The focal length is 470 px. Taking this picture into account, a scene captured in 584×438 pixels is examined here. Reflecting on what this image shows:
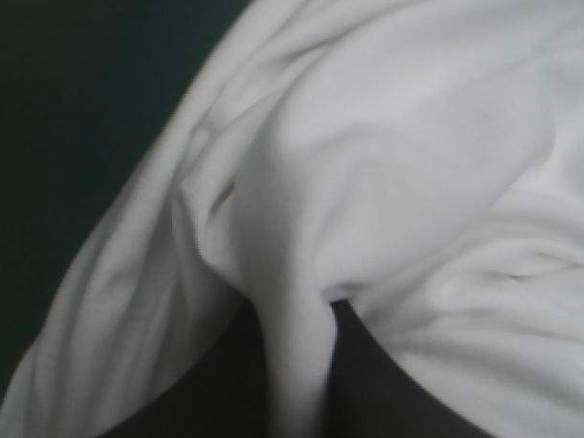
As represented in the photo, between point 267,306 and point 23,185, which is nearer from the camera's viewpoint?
point 267,306

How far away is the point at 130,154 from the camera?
144 mm

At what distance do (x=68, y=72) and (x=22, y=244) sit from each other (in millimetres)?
55

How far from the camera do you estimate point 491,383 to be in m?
0.14

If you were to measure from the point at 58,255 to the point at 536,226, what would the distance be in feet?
0.47

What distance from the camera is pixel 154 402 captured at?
71mm

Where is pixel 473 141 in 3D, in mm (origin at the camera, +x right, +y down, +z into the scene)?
(50, -21, 129)

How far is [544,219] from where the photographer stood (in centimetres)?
14.4

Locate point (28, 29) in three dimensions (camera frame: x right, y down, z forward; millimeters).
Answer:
(-83, -60, 147)

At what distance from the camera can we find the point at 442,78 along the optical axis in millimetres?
128

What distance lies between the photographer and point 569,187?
5.77 inches

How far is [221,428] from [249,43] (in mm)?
95

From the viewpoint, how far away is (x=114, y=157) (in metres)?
0.14

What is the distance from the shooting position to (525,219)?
0.14 m

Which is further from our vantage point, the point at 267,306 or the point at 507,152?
the point at 507,152

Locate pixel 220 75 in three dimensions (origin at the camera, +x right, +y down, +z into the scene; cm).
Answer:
(-1.9, -3.8, 12.1)

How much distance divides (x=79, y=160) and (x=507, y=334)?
0.451ft

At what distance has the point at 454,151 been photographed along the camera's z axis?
0.13 meters
